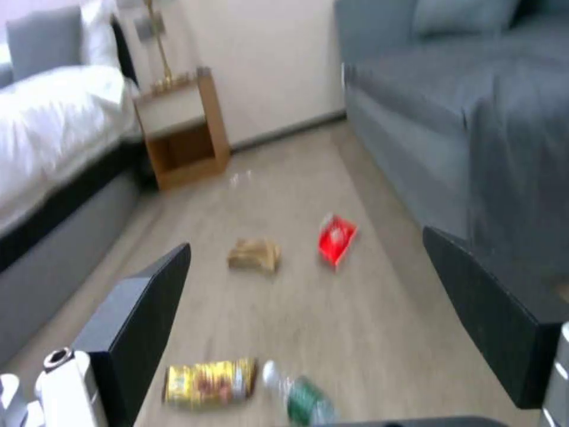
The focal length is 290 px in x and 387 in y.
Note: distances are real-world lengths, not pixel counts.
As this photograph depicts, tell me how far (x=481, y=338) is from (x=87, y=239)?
143.4cm

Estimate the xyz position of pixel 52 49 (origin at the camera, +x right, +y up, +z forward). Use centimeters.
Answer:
(-120.3, 62.6, 150.0)

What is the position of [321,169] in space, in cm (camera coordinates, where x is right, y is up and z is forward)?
(17.8, 15.0, 142.0)

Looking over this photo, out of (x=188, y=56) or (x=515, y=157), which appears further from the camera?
(x=188, y=56)

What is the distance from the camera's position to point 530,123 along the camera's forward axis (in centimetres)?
45.6

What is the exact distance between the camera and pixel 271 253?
87.0 centimetres

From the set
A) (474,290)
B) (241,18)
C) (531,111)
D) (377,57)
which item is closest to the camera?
(474,290)

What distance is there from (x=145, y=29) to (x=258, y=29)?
2.336ft

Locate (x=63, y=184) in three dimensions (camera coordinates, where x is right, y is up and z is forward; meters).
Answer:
(-0.877, 0.079, 1.146)

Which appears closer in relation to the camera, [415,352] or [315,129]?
[415,352]

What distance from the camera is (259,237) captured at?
42.01 inches

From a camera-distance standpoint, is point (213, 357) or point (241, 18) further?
point (241, 18)

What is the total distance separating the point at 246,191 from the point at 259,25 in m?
0.871

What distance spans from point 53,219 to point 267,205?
0.813 metres

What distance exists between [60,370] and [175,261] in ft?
0.160

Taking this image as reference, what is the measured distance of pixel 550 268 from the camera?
568 millimetres

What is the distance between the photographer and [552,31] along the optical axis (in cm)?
79.7

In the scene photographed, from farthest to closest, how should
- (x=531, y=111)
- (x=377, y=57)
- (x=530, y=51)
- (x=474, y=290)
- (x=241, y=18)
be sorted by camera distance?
(x=241, y=18) > (x=377, y=57) > (x=530, y=51) > (x=531, y=111) > (x=474, y=290)

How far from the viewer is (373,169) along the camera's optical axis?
4.127ft

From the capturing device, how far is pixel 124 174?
1.603 m

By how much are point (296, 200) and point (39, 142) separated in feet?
3.099

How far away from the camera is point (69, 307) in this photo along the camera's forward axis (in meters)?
1.038

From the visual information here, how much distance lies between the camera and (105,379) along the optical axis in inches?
2.81
